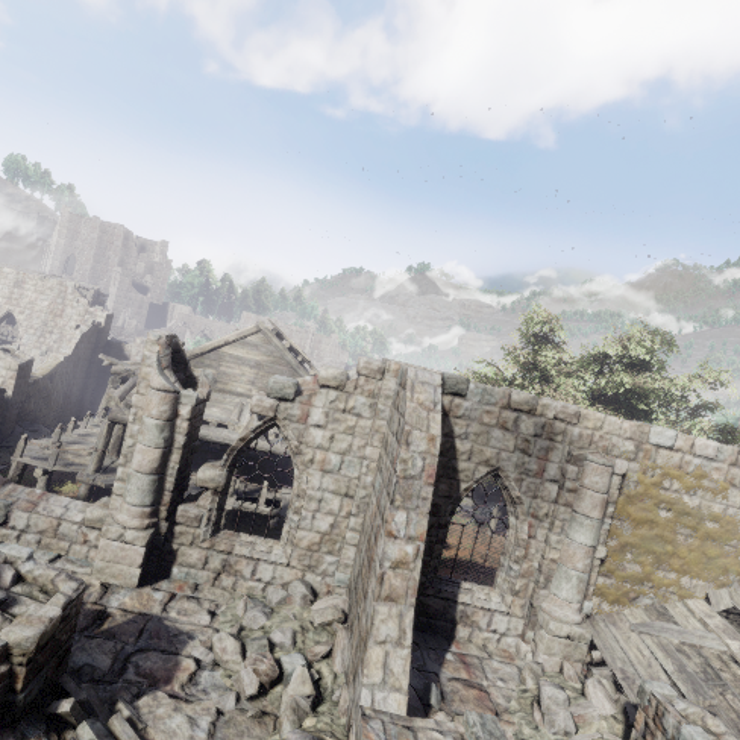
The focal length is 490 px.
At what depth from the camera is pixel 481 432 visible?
11.6m

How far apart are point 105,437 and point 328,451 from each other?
30.9ft

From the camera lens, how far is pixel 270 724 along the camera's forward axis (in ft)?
25.4

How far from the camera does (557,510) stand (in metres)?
11.7

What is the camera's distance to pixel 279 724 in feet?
24.8

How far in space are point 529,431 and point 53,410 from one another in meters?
28.6

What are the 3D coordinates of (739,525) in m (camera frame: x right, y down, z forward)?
(8.79, 3.74, 12.33)

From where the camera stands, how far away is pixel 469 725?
7.17 m

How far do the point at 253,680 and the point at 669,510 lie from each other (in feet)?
33.1

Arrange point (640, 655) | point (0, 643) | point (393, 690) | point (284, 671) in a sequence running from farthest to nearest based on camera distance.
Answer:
point (640, 655), point (284, 671), point (393, 690), point (0, 643)

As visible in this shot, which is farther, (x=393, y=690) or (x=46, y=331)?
(x=46, y=331)

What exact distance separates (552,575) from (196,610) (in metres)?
8.06

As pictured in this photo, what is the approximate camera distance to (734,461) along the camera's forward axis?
1225 cm

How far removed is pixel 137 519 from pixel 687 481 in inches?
501

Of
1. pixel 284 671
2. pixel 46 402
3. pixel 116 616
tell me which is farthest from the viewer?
pixel 46 402

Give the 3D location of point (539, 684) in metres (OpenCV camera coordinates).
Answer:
(3.29, 6.21, 9.90)

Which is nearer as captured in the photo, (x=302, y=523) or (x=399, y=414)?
(x=399, y=414)

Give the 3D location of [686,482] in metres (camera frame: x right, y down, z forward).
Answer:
(7.46, 2.70, 12.13)

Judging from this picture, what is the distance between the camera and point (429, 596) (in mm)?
11668

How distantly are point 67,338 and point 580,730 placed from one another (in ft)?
105

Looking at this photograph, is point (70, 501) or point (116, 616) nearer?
point (116, 616)

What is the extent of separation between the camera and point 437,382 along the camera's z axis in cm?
988

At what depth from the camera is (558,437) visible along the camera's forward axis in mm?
11769
